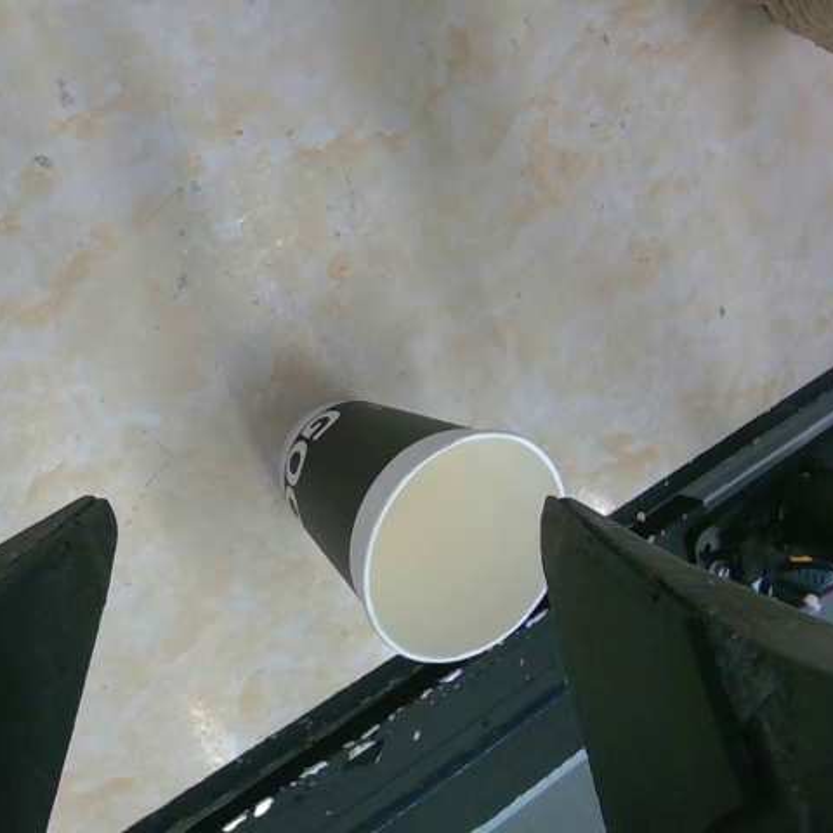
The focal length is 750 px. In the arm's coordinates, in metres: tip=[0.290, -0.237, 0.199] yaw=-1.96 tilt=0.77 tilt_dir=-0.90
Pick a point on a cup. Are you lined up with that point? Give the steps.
Cup: pixel (417, 490)
Spot straight below the gripper: (134, 377)
Offset right in the picture ≈ 0.072 m
Offset up in the picture ≈ -0.027 m
Picture right, in the arm's axes = (cos(yaw), sin(yaw)) = (cos(-1.96), sin(-1.96)) = (-0.379, -0.925)
Picture up, in the arm's axes = (-sin(yaw), cos(yaw)) = (0.925, -0.379)
Move = offset right × picture right + offset up × picture up = 0.072 × (-0.379, -0.925) + (-0.027) × (0.925, -0.379) = (-0.052, -0.056) m
Target = tip + move = (0.290, -0.237) + (-0.052, -0.056) = (0.238, -0.293) m
Distance to move = √((-0.052)² + (-0.056)²) = 0.076 m
Lined up (within 0.02 m)? 0.076 ≥ 0.02, so no
